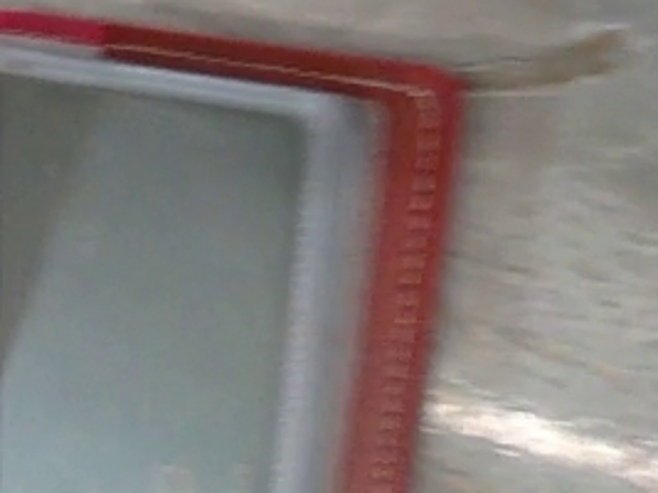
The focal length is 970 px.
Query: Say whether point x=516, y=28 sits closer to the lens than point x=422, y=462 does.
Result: yes
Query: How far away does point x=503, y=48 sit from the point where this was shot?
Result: around 13.8 centimetres
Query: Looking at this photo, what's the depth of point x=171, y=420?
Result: around 15.9 centimetres
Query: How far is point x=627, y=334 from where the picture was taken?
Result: around 14.5 centimetres
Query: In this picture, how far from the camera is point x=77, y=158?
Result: around 14.2 centimetres
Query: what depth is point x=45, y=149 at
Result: around 14.2 centimetres
